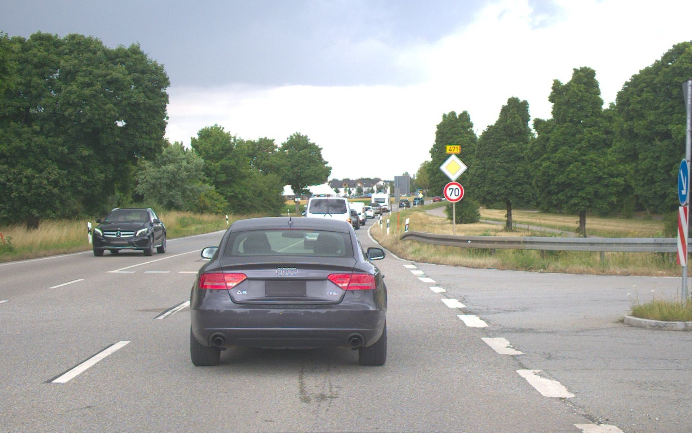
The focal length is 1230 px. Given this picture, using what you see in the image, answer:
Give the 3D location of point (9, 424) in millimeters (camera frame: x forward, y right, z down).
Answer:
(8589, -2326, 1463)

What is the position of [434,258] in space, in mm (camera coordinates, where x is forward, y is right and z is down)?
(33858, 2491, 1265)

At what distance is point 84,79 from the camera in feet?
199

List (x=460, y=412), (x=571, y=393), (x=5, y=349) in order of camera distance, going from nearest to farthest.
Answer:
(x=460, y=412) → (x=571, y=393) → (x=5, y=349)

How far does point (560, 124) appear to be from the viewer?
7471 cm

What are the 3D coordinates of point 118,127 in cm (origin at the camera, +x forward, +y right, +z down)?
(6062, -1104, -412)

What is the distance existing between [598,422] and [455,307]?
10.0 meters

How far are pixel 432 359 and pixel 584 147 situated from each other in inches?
2474

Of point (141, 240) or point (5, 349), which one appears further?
point (141, 240)

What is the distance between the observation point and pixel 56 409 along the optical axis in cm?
923

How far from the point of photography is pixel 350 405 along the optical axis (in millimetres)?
9523

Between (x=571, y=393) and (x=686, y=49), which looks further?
(x=686, y=49)

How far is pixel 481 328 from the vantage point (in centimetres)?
1562

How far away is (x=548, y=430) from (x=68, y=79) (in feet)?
180

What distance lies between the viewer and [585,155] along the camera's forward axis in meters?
72.8

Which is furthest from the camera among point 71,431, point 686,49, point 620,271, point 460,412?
point 686,49

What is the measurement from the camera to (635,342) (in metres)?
13.9

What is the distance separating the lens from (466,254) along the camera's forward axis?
32.6 m

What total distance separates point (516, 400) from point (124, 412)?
2.99 metres

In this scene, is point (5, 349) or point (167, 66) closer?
point (5, 349)

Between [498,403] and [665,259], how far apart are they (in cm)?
1819

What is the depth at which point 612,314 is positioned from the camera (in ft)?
56.7

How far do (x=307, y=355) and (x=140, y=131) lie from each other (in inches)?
2057
